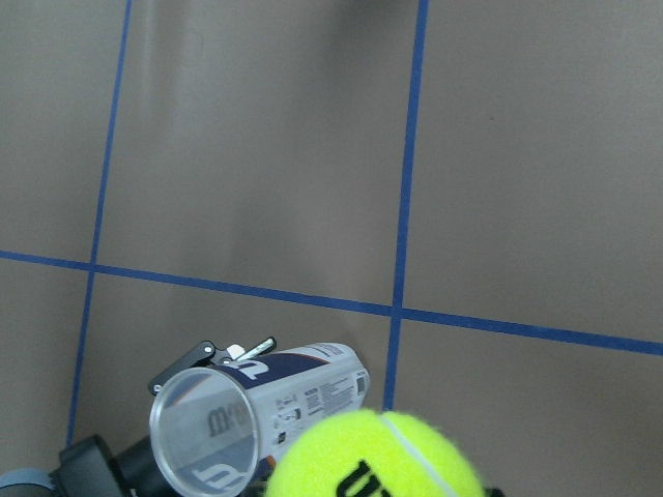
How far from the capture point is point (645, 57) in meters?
0.394

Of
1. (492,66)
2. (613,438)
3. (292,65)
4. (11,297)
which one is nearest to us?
(613,438)

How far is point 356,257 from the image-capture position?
47.6 cm

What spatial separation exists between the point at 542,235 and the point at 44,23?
2.428 ft

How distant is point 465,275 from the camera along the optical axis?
434 mm

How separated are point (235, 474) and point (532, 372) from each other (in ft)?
0.840

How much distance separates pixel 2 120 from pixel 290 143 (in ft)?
1.627

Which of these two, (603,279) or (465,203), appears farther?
(465,203)

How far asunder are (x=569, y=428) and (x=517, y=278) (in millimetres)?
129

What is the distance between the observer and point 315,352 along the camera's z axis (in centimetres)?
39.1

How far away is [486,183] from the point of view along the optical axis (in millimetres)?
434

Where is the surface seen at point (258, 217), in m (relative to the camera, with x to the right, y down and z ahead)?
(-0.080, -0.032, 0.524)

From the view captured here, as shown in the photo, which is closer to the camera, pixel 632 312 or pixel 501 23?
pixel 632 312

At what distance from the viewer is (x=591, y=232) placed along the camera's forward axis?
0.398 metres

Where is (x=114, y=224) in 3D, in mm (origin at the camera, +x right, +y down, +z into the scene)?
(-276, -29, 606)

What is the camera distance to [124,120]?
61.6 cm

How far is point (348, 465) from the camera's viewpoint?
12.1 centimetres

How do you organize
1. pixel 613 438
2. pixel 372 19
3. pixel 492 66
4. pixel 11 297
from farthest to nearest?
pixel 11 297
pixel 372 19
pixel 492 66
pixel 613 438

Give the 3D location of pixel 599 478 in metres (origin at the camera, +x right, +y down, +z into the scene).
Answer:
(0.213, 0.185, 0.379)

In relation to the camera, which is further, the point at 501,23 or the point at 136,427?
the point at 136,427

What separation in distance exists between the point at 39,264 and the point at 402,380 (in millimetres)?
518

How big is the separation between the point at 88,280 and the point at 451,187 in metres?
0.467

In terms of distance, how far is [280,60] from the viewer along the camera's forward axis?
0.533 meters
